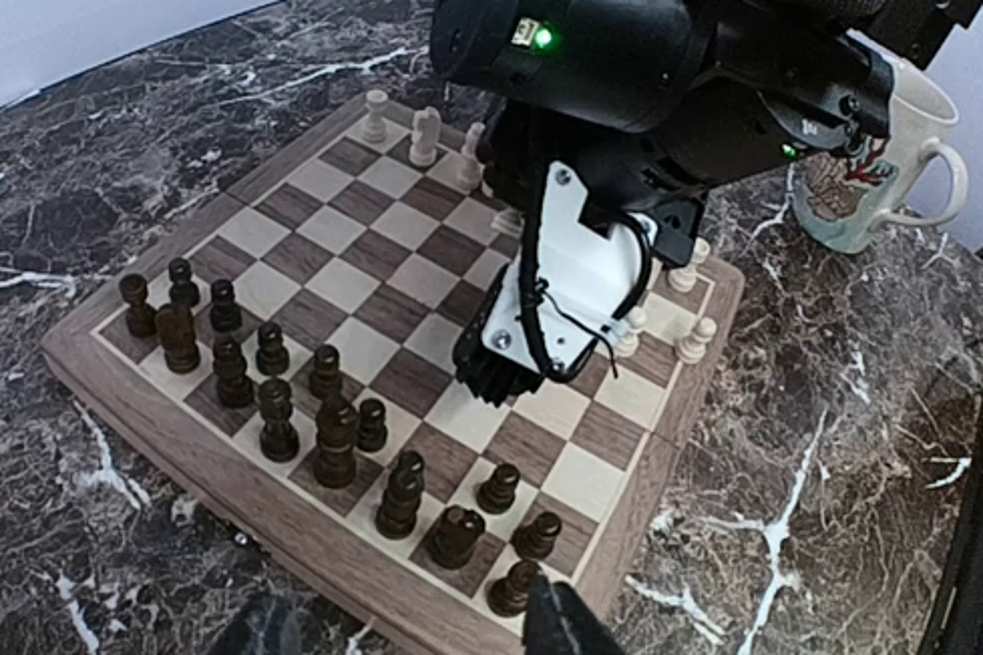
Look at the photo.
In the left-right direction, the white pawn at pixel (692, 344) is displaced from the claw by 15.1 centimetres to the right.
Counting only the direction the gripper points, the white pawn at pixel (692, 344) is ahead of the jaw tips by 22.8 centimetres.
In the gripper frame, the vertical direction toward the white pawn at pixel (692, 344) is down.
